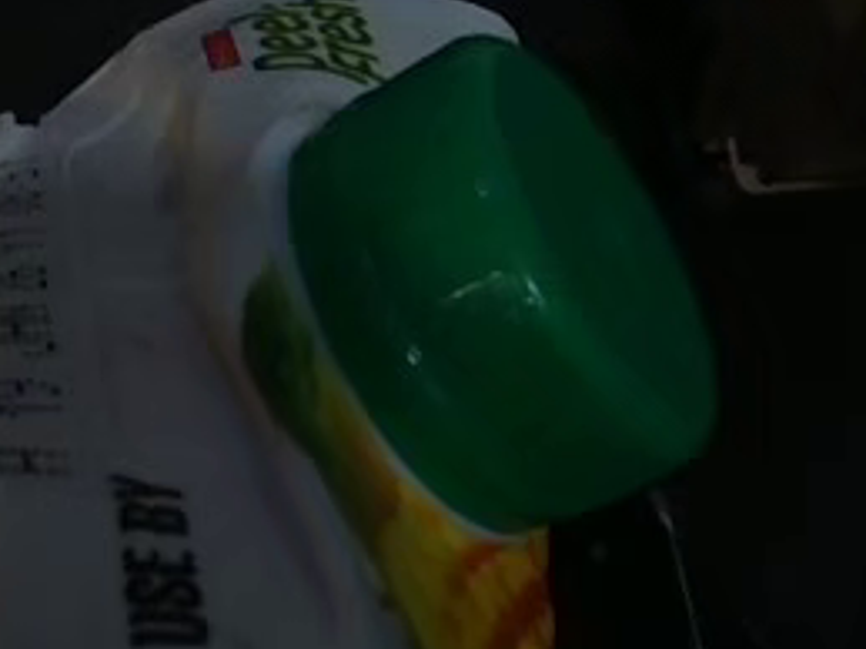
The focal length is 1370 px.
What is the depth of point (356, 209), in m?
0.069
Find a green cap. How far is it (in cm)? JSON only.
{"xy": [483, 282], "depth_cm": 6.5}
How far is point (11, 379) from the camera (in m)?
0.068
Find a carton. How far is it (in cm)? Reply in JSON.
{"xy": [299, 503], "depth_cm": 6.6}
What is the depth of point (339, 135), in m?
0.073
